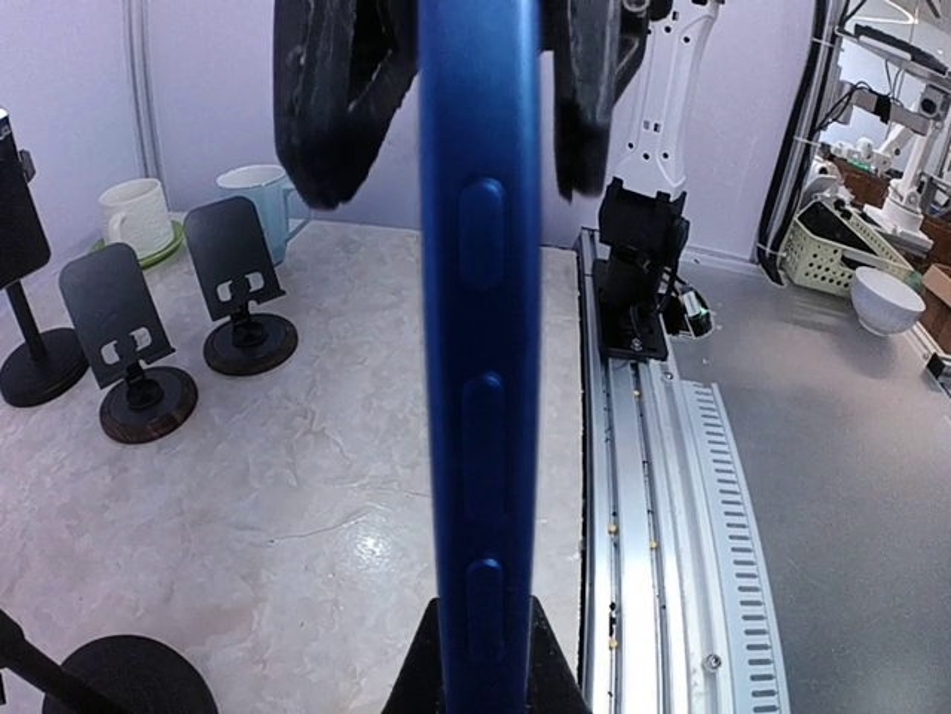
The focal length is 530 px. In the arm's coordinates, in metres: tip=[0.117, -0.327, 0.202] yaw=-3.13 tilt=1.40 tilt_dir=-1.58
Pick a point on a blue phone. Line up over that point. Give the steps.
Blue phone: at (477, 43)
Going straight down, the gripper lands at: (483, 618)
Gap right in the image ≈ -0.007 m
Gap up in the image ≈ 0.003 m
Image right, in the arm's axes = (cos(yaw), sin(yaw)) = (cos(-3.13), sin(-3.13)) = (-1.000, -0.012)
Image up, in the arm's axes = (-sin(yaw), cos(yaw)) = (0.012, -1.000)
Move = gap right * image right + gap up * image up = -0.007 * (-1.000, -0.012) + 0.003 * (0.012, -1.000) = (0.007, -0.003) m
New position = tip + move = (0.117, -0.327) + (0.007, -0.003) = (0.124, -0.330) m
Distance to move = sqrt(0.007^2 + (-0.003)^2) = 0.008 m
Lined up before the move (within 0.02 m)? 0.008 < 0.02, so yes
